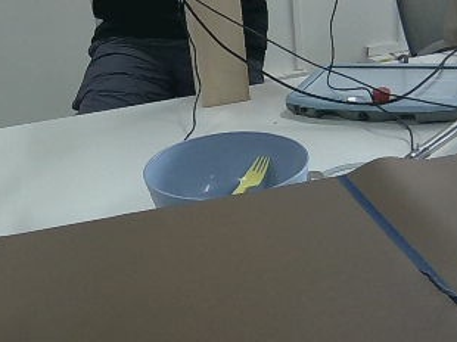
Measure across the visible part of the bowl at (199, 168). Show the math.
Real size ≈ 19.5 cm
Edge pixels: (143, 177), (305, 151)
Size in the image = √((305 − 143)² + (177 − 151)²) = 164 px
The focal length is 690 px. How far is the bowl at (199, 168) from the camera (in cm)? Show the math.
Distance = focal length × real size ÷ size in the image = 690 × 19.5 ÷ 164 = 82.0 cm
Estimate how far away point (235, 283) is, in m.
0.57
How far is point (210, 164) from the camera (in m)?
0.88
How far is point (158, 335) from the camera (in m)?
0.52
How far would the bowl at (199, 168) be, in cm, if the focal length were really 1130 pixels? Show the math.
Distance = focal length × real size ÷ size in the image = 1130 × 19.5 ÷ 164 = 134.4 cm
